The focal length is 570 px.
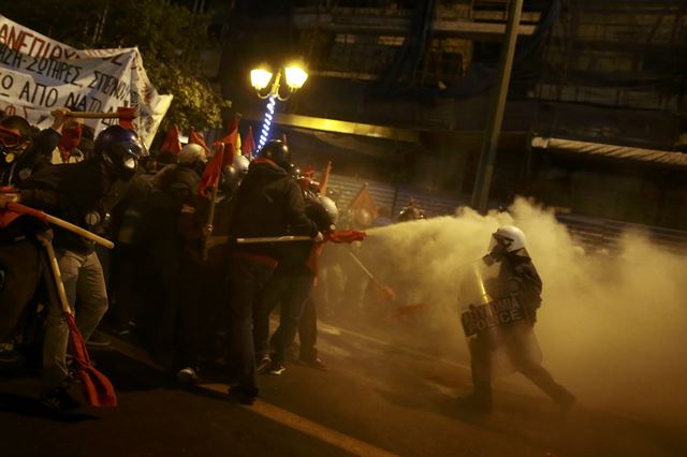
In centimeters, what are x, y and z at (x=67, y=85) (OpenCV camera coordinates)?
(-368, -191, 764)

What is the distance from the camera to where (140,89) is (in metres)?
8.04

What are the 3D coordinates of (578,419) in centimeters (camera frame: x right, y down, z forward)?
(226, 185, 553)

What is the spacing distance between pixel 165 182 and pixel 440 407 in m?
3.34

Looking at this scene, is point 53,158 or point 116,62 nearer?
point 53,158

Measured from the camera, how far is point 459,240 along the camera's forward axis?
27.7ft

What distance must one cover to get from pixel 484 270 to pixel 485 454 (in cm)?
189

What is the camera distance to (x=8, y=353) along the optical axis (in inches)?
174

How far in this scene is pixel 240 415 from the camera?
416 centimetres

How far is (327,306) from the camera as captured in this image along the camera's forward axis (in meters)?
9.37

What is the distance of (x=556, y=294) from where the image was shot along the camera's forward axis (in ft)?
25.7

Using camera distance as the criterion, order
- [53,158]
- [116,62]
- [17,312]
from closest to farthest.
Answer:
[17,312]
[53,158]
[116,62]

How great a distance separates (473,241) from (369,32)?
13188 mm

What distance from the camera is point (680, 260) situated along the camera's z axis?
7.73 meters

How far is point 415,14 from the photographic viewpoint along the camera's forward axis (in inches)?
725

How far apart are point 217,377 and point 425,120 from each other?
1298 cm

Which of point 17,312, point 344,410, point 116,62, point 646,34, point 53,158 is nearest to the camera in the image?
point 17,312

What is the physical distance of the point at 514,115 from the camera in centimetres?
1541

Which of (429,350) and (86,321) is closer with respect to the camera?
(86,321)

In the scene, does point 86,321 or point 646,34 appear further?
point 646,34

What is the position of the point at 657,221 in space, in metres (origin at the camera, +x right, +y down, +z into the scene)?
(8.02, -0.18, 14.64)

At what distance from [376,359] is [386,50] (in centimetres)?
1438

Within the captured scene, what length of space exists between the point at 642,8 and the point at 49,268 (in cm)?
1554
